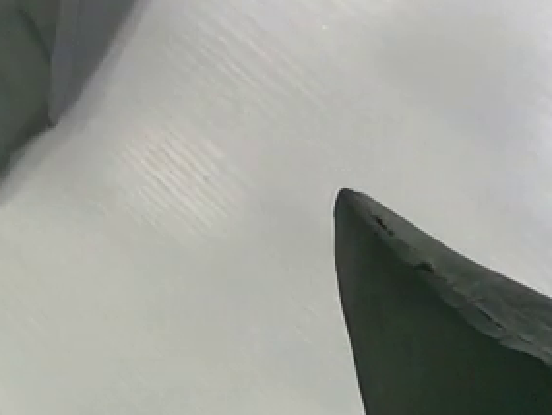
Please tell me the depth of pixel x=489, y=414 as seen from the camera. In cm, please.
About 8.5 centimeters.

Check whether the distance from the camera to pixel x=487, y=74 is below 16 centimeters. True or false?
False.

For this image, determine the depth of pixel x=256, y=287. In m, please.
About 0.296 meters.

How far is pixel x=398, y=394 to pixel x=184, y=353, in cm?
About 20.3 centimeters.

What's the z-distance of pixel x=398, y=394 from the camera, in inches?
About 4.6 inches.

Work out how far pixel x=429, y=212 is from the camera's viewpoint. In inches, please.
About 10.8 inches.

